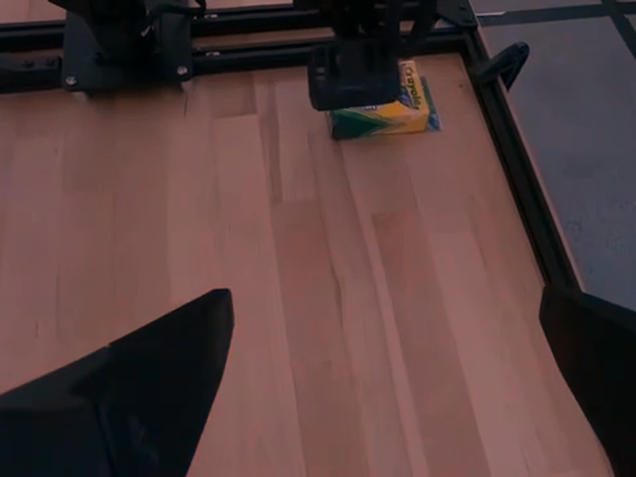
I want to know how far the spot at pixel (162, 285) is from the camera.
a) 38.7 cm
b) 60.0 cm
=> a)
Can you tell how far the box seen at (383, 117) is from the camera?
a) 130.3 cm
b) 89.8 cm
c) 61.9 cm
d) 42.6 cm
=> d)
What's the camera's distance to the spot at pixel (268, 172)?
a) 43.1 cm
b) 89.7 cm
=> a)
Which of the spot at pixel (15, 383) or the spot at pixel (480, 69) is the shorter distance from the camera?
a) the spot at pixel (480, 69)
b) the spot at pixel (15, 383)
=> b)
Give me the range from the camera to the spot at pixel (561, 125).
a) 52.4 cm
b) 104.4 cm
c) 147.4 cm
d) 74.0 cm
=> c)
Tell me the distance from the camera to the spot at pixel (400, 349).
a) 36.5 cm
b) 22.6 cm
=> a)
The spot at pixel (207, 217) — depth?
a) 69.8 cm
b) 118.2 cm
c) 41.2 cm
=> c)
